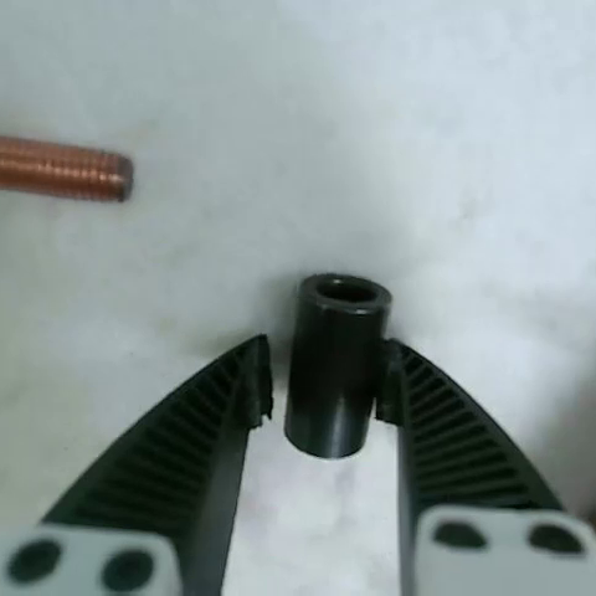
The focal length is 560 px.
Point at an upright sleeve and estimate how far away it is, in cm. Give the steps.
Location: (338, 385)
Edge pixels: (328, 459), (346, 274)
Apparent span = sqrt((346 - 328)^2 + (459 - 274)^2) = 186 px
Actual span ≈ 4.3 cm
Depth = focal length * actual span / apparent span = 560 * 4.3 / 186 = 12.9 cm
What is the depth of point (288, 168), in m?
0.12
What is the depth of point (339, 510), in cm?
15.8
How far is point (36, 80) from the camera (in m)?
0.12
